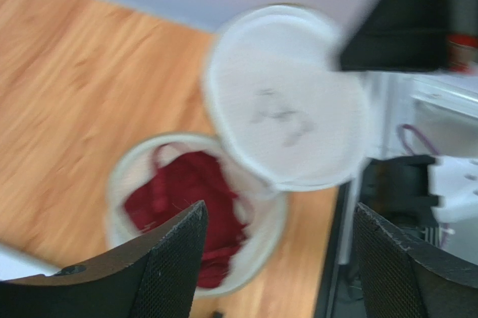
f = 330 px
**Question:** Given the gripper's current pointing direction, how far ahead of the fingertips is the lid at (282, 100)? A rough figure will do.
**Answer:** 0.14 meters

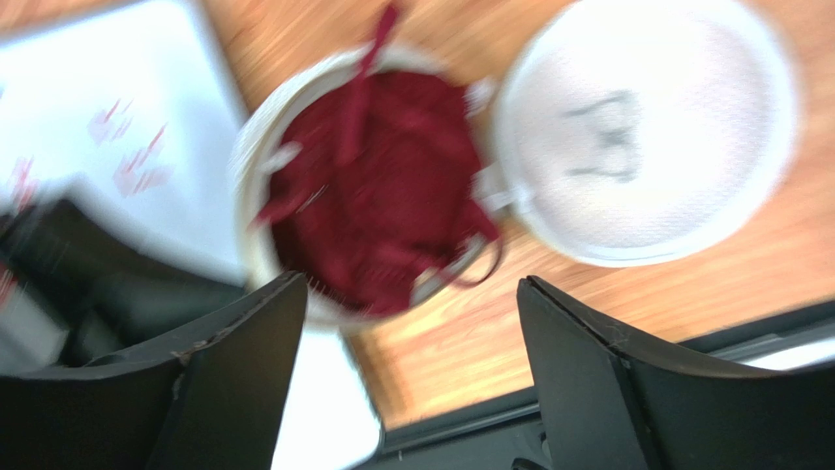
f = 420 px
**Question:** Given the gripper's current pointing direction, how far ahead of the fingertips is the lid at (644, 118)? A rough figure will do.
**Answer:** 0.13 meters

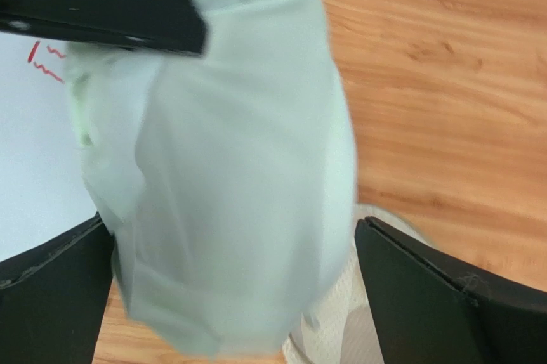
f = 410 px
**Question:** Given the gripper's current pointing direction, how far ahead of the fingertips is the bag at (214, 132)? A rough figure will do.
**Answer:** 0.03 meters

